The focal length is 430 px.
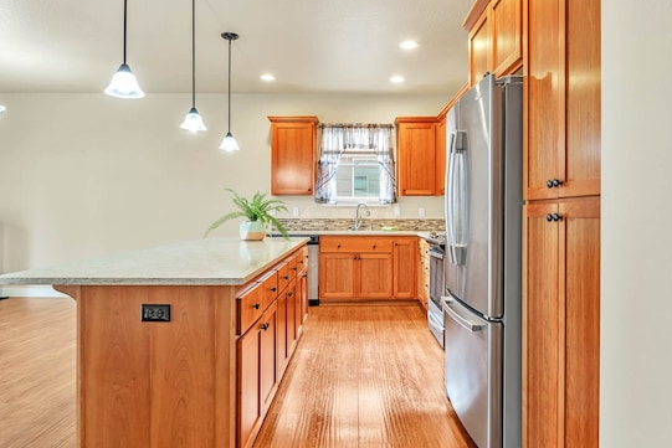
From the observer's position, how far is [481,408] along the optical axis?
1.88m

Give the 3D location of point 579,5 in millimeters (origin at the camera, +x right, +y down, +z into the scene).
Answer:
(758, -680, 1290)

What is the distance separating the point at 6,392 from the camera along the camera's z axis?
8.96ft

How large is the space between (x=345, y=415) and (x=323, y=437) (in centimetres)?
26

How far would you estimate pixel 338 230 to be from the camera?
226 inches

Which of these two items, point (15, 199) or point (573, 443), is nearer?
point (573, 443)

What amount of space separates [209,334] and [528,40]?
1.72 metres

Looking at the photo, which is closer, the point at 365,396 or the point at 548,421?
the point at 548,421

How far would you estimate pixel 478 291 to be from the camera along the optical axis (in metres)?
1.91

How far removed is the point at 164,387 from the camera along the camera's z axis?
1682mm

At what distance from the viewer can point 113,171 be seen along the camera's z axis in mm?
5831

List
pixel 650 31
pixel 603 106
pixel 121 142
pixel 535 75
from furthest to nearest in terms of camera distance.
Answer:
pixel 121 142
pixel 535 75
pixel 603 106
pixel 650 31

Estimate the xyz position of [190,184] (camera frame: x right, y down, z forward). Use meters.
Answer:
(-1.92, -0.53, 5.81)

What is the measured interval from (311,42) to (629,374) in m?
3.71

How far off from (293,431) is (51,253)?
5108 mm

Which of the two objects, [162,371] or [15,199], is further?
[15,199]

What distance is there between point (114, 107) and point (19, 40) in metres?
1.77

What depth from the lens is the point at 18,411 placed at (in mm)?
2475

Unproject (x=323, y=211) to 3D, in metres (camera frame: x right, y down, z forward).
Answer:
(-0.16, -0.17, 5.80)

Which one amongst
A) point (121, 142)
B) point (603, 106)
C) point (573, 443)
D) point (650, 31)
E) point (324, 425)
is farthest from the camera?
point (121, 142)

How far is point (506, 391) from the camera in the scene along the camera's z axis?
1.78 metres

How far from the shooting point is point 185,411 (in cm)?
168

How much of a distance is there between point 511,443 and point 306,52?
12.1ft
